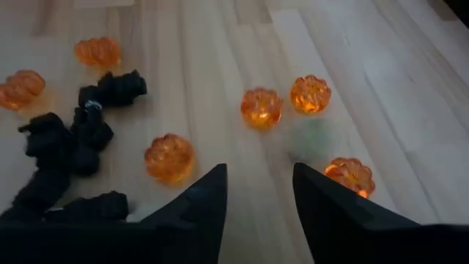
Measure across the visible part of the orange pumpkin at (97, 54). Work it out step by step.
Real size ≈ 1.6 cm
Edges: (97, 39), (97, 65)
Size in pixels = 65 - 39 = 26 px
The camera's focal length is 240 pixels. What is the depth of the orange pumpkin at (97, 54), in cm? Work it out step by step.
Distance = focal length * real size / size in pixels = 240 * 1.6 / 26 = 14.8 cm
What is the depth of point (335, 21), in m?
0.180
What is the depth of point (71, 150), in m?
0.107
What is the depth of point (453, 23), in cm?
18.9
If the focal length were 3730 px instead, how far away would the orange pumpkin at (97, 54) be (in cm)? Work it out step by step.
Distance = focal length * real size / size in pixels = 3730 * 1.6 / 26 = 229.5 cm
